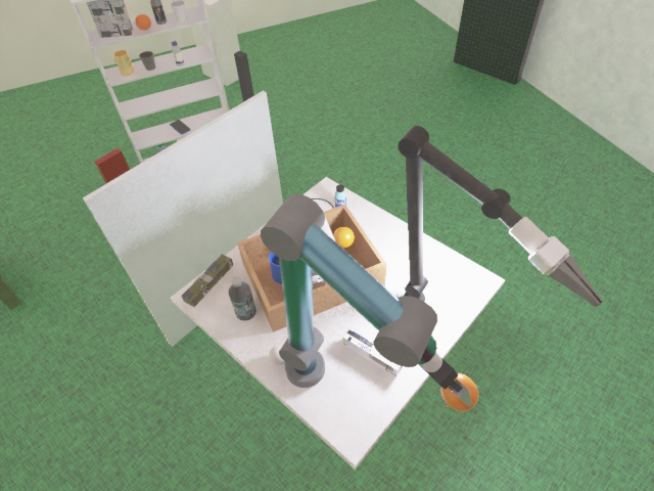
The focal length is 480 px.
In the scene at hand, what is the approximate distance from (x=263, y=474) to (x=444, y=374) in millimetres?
1264

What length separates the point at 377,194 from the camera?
291.0cm

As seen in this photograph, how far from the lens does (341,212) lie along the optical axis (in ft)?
5.547

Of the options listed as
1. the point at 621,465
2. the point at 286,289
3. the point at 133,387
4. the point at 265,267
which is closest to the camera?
the point at 286,289

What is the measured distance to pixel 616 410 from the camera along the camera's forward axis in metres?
2.016

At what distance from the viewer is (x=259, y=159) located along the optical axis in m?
2.087

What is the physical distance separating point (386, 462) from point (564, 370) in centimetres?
90.7

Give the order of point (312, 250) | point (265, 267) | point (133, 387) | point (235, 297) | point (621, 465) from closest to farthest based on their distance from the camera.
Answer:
point (312, 250)
point (235, 297)
point (265, 267)
point (621, 465)
point (133, 387)

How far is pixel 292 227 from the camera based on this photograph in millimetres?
871

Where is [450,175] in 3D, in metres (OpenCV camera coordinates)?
(0.292, -0.166, 1.134)

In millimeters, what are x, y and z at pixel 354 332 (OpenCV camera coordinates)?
(81, 263, 1438)

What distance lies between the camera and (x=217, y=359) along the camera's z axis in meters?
2.240

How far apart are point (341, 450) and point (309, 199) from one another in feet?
2.378

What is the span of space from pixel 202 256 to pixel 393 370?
43.60 inches

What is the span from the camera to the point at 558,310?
234.0 centimetres

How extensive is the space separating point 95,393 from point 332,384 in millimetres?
1335

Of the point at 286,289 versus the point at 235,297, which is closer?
the point at 286,289

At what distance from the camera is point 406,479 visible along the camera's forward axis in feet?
6.152

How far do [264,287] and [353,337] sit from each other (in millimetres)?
366

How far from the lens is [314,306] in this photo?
1499 mm

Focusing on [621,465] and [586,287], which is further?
[621,465]

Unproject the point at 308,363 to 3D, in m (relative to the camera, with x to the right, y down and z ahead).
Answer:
(-0.050, 0.313, 1.267)
